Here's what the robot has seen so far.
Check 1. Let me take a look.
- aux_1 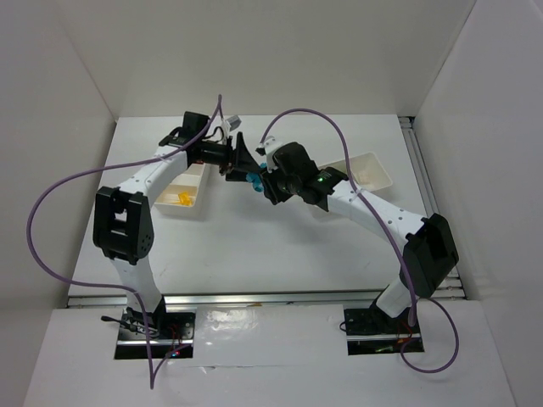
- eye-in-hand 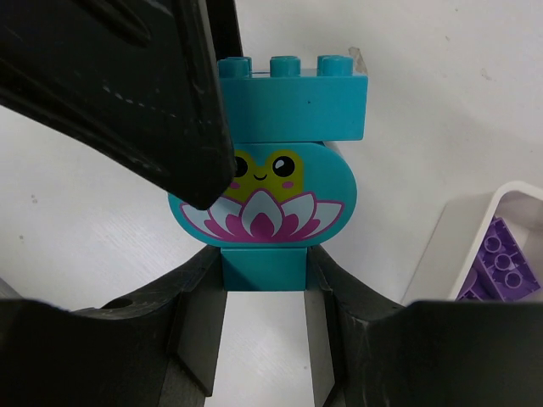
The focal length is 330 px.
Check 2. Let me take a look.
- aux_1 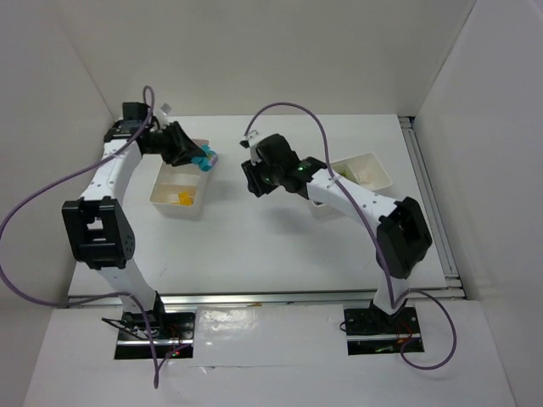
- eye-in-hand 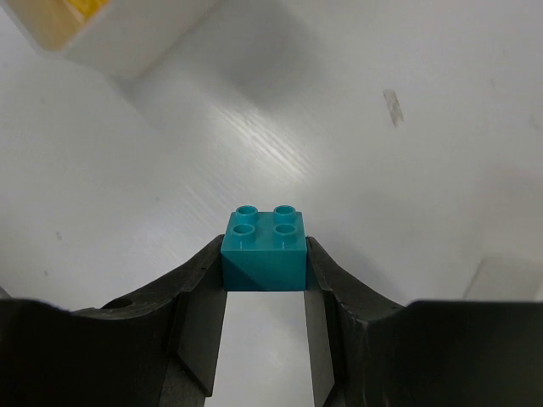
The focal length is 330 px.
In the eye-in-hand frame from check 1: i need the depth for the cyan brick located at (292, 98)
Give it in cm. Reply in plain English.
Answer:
The depth at the cyan brick located at (292, 98) is 9.8 cm.
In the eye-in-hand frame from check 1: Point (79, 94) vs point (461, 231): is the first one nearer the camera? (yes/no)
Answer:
Yes
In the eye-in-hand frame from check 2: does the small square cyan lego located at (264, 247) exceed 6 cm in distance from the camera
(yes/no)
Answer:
Yes
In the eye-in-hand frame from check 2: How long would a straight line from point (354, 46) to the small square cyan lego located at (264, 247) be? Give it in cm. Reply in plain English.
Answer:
Point (354, 46) and the small square cyan lego located at (264, 247) sit about 23.7 cm from each other.
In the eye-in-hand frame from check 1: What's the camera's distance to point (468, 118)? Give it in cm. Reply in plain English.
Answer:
Seen from the camera, point (468, 118) lies at a depth of 30.2 cm.
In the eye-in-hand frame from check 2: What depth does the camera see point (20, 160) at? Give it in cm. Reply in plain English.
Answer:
Point (20, 160) sits 32.6 cm from the camera.
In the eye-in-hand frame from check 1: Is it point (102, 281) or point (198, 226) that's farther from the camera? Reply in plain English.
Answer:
For point (102, 281) versus point (198, 226), the deeper object is point (102, 281).
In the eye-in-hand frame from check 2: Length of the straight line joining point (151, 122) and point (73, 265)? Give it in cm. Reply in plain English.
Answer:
The distance of point (151, 122) from point (73, 265) is about 16.1 cm.
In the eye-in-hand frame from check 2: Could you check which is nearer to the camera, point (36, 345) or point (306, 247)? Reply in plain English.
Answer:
Point (36, 345) and point (306, 247) differ in depth, and the closer of them is point (36, 345).
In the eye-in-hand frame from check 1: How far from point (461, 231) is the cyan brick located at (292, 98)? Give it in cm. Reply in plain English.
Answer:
The real-world distance between the cyan brick located at (292, 98) and point (461, 231) is approximately 19.9 cm.
